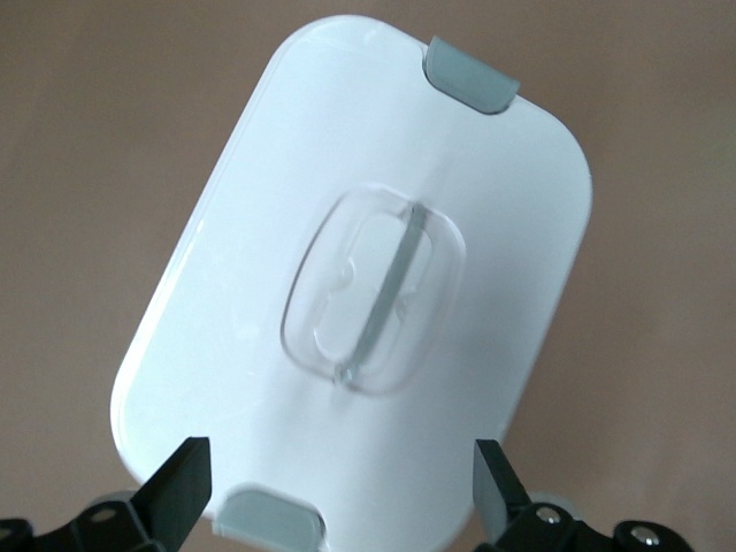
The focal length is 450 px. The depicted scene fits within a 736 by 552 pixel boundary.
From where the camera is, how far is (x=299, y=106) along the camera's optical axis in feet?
0.912

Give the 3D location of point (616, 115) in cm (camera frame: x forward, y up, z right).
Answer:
(32.6, 12.2, 18.1)

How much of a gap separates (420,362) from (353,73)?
19.1 centimetres

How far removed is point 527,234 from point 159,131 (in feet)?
0.813

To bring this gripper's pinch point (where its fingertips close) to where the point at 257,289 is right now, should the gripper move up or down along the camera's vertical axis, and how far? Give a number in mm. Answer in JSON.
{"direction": "up", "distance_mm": 57}

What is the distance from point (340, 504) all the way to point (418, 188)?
20.8 centimetres

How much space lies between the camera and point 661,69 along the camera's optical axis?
0.337m

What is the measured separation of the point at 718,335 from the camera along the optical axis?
1.115 feet

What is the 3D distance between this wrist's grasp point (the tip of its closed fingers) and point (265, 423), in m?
0.126

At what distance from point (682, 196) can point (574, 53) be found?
0.135m

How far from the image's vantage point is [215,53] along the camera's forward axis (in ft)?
0.917

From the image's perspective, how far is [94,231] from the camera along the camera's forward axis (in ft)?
0.897

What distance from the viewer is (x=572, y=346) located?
0.314 metres

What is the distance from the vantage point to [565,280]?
30.7cm

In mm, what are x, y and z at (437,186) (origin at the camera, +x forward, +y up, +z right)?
(292, 62, 43)

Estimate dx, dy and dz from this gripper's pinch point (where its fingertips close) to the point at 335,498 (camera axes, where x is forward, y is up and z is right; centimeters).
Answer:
(11.7, -7.5, -1.3)

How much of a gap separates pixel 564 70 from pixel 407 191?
0.152 metres

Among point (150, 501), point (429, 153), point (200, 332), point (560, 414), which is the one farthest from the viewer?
point (560, 414)

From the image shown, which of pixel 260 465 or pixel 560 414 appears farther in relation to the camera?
pixel 560 414

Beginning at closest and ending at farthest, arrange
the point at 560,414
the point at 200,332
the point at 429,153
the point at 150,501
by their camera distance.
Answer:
1. the point at 150,501
2. the point at 200,332
3. the point at 429,153
4. the point at 560,414

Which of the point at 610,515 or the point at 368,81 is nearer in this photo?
the point at 368,81

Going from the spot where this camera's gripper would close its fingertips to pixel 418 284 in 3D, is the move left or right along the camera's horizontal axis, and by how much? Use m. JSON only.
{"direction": "right", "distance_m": 0.040}

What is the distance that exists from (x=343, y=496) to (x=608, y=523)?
0.199 meters

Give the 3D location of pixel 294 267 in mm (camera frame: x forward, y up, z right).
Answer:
(277, 8, -48)

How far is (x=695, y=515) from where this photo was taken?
33.4 cm

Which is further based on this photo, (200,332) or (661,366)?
(661,366)

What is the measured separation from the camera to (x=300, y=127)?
0.278m
